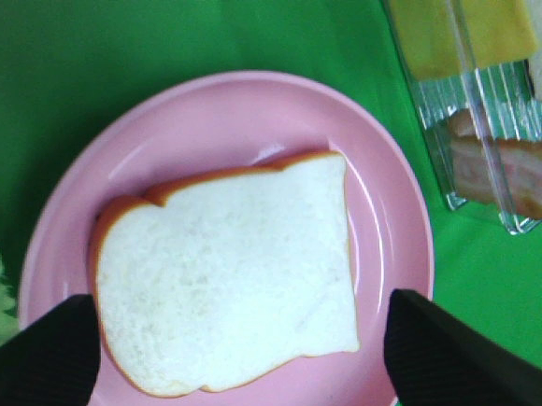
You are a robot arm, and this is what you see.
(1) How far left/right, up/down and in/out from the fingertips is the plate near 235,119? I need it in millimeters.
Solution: 1 mm to the left / 33 mm up / 115 mm forward
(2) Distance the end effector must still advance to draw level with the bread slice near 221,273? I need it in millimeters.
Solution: 82 mm
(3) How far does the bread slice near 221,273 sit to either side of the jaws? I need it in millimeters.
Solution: 8 mm to the left
